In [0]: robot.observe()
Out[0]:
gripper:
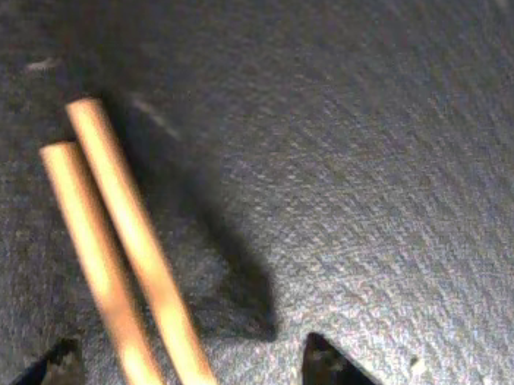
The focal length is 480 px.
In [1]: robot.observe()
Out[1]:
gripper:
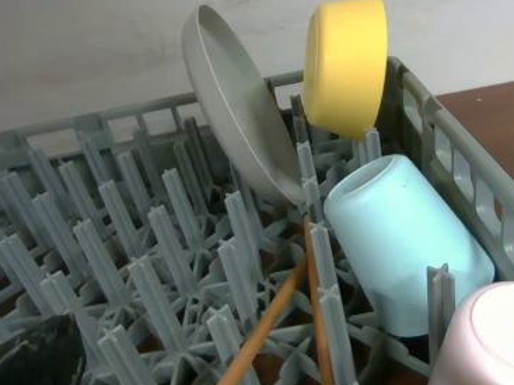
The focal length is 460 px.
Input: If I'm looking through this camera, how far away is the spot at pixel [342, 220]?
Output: 250 mm
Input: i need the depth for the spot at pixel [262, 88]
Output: 467 mm
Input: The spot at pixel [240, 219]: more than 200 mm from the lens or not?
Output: Yes
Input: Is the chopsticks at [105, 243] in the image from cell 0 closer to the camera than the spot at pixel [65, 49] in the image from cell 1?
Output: Yes
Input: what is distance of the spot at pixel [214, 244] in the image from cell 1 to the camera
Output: 410 mm
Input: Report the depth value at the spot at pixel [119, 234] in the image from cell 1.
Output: 405 mm
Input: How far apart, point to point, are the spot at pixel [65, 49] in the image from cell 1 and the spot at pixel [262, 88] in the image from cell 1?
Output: 284 mm
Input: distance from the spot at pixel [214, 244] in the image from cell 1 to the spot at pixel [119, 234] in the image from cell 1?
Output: 81 mm
